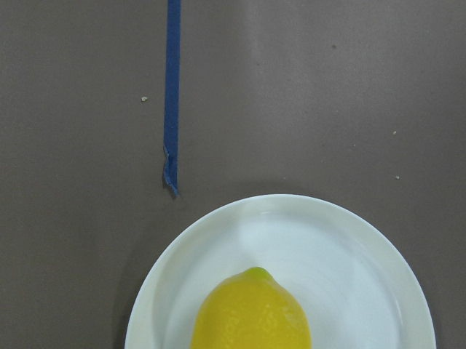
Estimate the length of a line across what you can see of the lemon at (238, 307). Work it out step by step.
True span ≈ 5.3 cm
Edges: (200, 307), (301, 307)
Apparent span = 301 - 200 = 101 px
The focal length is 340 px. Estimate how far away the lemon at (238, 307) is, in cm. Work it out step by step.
Depth = focal length × true span / apparent span = 340 × 5.3 / 101 = 17.8 cm
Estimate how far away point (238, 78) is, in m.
0.242
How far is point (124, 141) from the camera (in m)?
0.229
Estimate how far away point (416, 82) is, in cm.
25.1
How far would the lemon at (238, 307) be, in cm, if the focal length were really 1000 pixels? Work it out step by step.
Depth = focal length × true span / apparent span = 1000 × 5.3 / 101 = 52.5 cm
